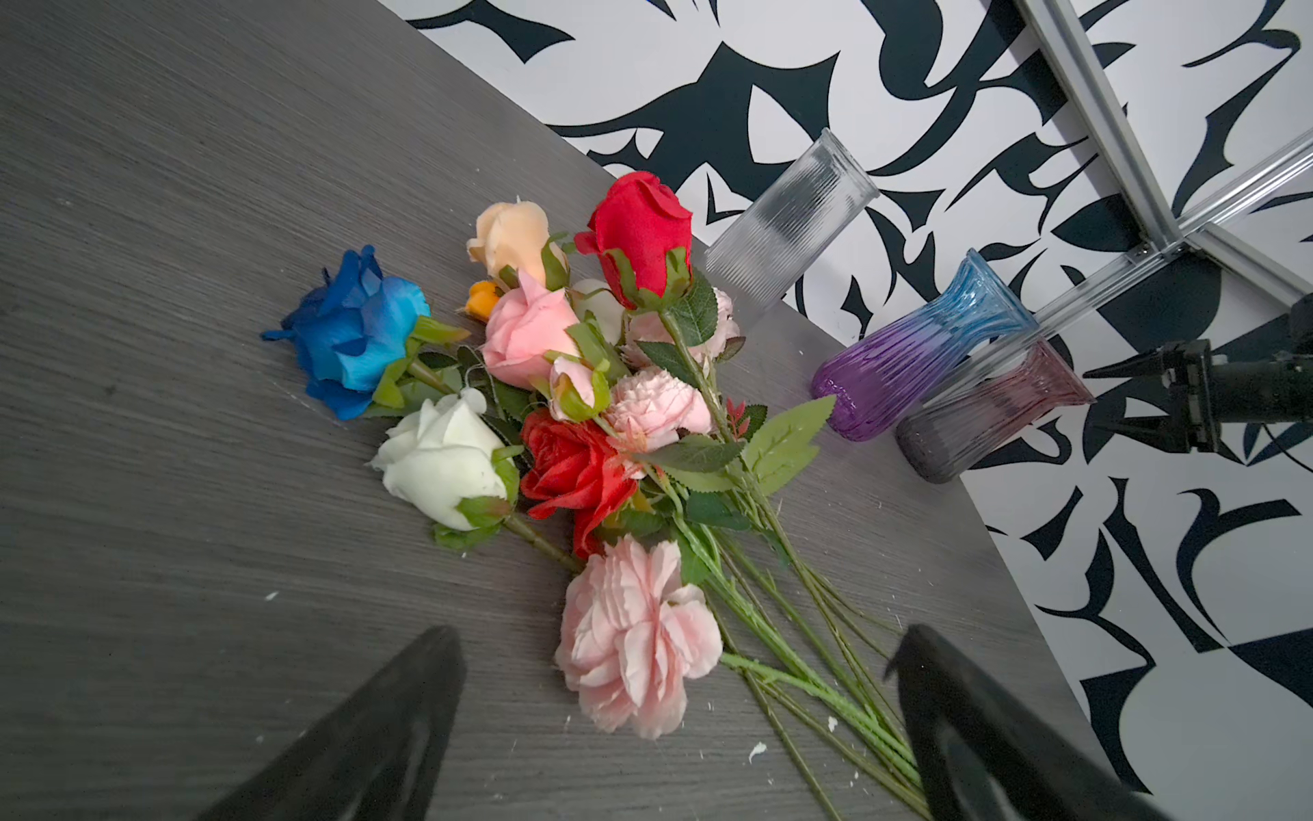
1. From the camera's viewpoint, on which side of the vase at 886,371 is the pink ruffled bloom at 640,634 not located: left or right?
right
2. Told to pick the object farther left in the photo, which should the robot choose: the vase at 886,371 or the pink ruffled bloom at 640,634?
the pink ruffled bloom
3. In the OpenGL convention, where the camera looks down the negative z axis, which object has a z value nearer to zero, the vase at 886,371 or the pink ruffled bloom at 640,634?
the pink ruffled bloom
